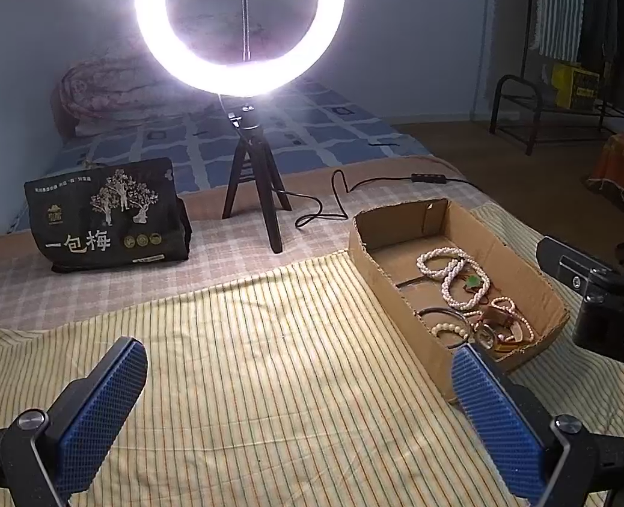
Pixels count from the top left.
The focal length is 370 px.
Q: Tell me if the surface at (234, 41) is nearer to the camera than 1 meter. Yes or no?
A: Yes
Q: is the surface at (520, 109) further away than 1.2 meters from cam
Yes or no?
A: Yes
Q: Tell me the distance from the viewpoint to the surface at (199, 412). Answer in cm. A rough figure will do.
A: 33 centimeters from the camera.
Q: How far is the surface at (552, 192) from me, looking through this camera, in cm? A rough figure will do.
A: 142 centimeters or so.
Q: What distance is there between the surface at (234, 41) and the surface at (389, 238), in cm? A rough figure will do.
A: About 34 centimeters.
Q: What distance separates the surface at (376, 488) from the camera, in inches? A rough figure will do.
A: Estimated at 11 inches.
